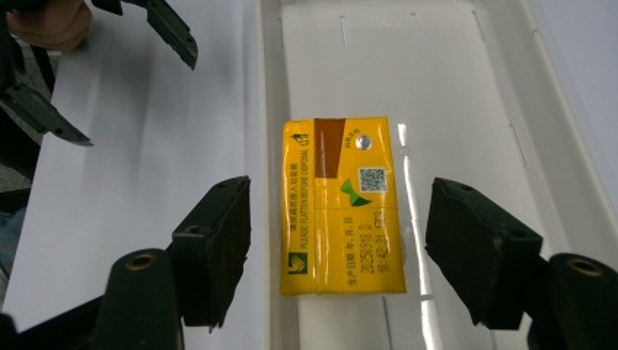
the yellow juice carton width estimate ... 40mm
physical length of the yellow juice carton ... 63mm
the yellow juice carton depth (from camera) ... 109mm
